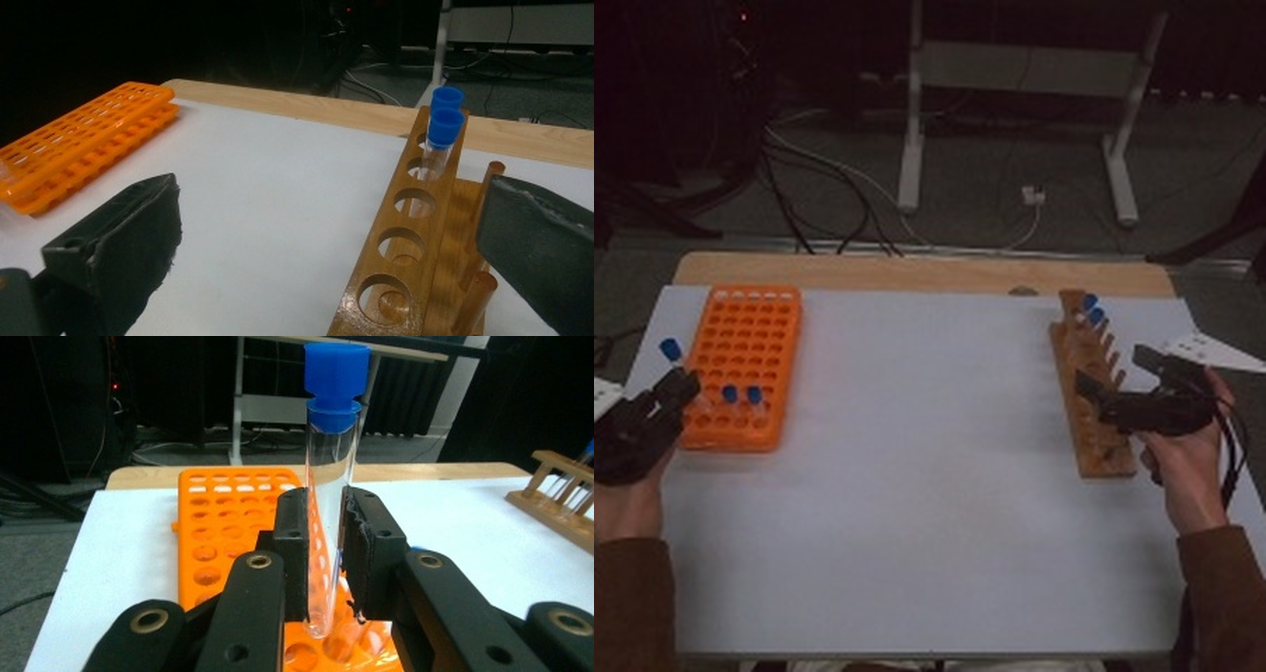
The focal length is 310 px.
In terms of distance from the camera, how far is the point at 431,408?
2.583m

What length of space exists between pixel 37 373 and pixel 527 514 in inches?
56.39

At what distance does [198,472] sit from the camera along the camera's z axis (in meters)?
0.320

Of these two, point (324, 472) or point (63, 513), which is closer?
point (324, 472)

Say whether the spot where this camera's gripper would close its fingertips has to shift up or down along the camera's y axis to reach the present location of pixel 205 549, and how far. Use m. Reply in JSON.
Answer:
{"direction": "down", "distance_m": 0.026}

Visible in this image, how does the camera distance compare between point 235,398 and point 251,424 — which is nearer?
point 235,398

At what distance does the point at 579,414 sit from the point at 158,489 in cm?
156.3

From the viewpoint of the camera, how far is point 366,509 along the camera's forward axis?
8.9cm

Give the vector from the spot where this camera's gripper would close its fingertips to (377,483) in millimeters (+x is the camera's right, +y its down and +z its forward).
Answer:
(113, -40, 351)

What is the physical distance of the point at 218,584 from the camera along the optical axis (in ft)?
0.664

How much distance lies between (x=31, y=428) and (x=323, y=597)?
4.626 ft

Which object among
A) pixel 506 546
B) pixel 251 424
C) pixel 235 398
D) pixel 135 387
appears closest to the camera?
pixel 506 546

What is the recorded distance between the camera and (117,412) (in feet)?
4.933

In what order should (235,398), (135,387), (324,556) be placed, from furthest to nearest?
1. (135,387)
2. (235,398)
3. (324,556)

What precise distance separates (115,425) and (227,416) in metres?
0.867

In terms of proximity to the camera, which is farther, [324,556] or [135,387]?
[135,387]

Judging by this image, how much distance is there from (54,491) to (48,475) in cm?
7.0

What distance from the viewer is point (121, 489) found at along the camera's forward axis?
15.43 inches

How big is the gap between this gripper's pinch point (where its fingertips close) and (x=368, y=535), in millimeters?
36

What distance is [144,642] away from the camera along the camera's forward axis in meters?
0.053

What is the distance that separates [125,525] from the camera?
30.7cm

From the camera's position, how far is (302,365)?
1.895 metres

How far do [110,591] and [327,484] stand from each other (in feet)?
0.782

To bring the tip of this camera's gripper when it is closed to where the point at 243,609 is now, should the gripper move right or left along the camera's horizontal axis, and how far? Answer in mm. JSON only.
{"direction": "left", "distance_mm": 20}

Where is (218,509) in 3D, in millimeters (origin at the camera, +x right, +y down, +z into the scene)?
(-70, 4, 273)

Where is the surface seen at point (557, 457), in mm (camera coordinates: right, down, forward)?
(371, -68, 429)

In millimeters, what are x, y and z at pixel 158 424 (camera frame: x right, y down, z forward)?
(-808, -467, 1771)
